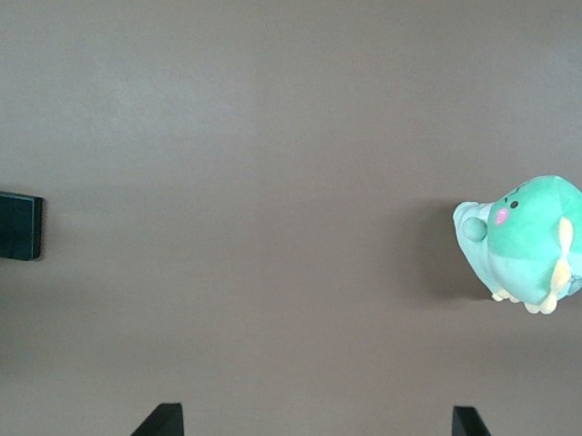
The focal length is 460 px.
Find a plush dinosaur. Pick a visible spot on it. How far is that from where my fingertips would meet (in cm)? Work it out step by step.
Where the fingertips would meet: pixel (322, 417), depth ≈ 16.4 cm
Plush dinosaur: pixel (531, 242), depth ≈ 42.1 cm
Forward = object depth - fingertip depth = 42.1 - 16.4 = 25.7 cm
Right of the fingertips ≈ 17.6 cm
Down from the fingertips ≈ -6.7 cm
Distance = √(forward² + right² + down²) = √(25.7² + 17.6² + (-6.7)²) = 31.9 cm
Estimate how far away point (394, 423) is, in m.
0.64
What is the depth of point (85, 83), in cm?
56.5
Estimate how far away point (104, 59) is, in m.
0.56
